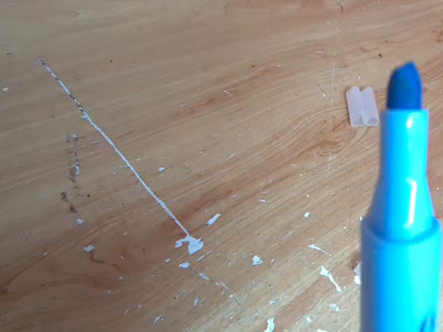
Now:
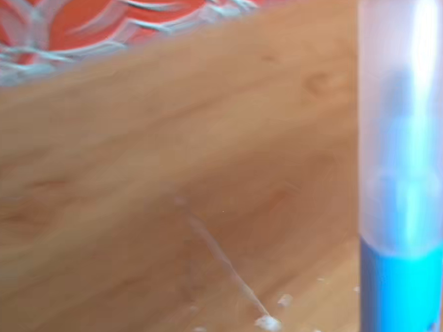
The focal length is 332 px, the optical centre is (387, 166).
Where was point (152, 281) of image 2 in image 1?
[13, 183]
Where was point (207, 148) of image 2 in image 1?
[111, 31]
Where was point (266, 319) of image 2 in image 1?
[188, 241]
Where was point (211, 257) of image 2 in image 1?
[110, 161]
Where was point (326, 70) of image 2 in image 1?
out of view
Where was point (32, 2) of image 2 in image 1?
out of view
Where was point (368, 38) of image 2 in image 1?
moved
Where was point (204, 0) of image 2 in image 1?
out of view
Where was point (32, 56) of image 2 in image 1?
out of view
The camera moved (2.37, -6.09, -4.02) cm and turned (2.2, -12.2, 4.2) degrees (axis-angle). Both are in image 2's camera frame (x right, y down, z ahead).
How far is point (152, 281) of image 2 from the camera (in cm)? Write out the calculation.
Same point in image 1: (13, 183)
Lens distortion: small, but non-square pixels can throw off triangulation
Depth by eye ≈ 29.5 cm
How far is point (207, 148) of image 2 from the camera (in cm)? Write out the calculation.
Same point in image 1: (111, 31)
Lens distortion: small, but non-square pixels can throw off triangulation
Depth by eye ≈ 36.6 cm
